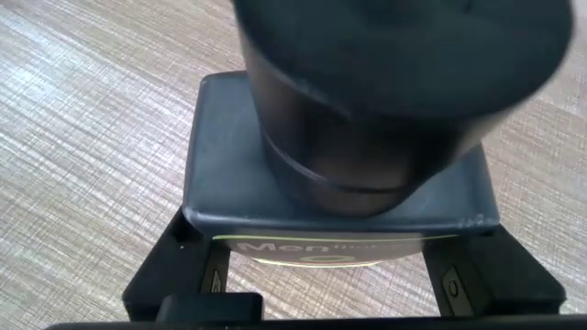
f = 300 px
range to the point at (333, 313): 13.9 centimeters.
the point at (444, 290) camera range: 8.8 centimeters.
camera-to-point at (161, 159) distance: 16.2 centimeters.
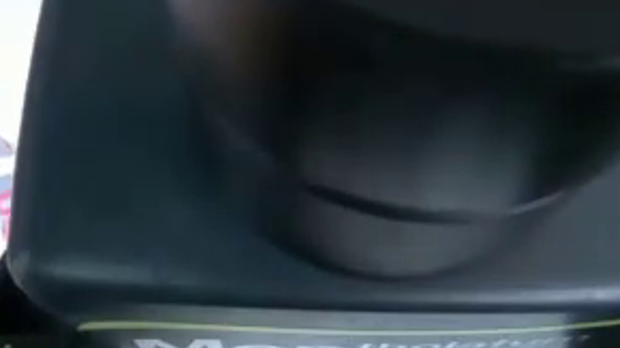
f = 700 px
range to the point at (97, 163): 7.2 centimeters.
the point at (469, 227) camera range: 5.9 centimeters.
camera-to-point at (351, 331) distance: 8.1 centimeters.
